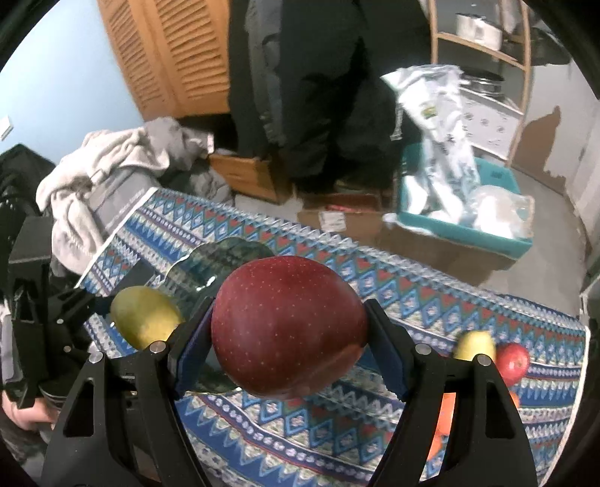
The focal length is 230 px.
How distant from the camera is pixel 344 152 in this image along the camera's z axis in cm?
58.1

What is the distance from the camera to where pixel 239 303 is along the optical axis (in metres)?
0.084

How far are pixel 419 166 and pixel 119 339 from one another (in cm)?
74.6

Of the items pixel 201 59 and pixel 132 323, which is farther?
pixel 201 59

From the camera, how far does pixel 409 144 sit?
0.495 meters

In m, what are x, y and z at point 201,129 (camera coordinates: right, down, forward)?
(-0.403, -0.512, 0.910)

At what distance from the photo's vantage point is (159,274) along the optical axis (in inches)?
16.33

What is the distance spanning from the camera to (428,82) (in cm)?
32.2

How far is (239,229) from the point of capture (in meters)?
0.420

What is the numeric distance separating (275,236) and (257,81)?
1.258ft

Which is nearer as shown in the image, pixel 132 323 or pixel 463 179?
pixel 132 323

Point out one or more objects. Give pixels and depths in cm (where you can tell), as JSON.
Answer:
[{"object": "red apple", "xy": [514, 363]}, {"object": "large red mango", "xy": [288, 326], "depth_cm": 7.7}, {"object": "plate", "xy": [228, 250], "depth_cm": 40.7}, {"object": "wooden shelf", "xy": [481, 48]}, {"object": "yellow fruit", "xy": [474, 344], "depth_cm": 19.5}]

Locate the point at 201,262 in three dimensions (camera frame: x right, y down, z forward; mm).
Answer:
(-153, 35, 377)

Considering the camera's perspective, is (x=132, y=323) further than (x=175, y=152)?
No

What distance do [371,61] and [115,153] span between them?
0.672 m

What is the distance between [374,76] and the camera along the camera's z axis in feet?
1.233

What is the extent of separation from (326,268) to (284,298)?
0.028m

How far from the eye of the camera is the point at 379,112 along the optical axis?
43.6 centimetres
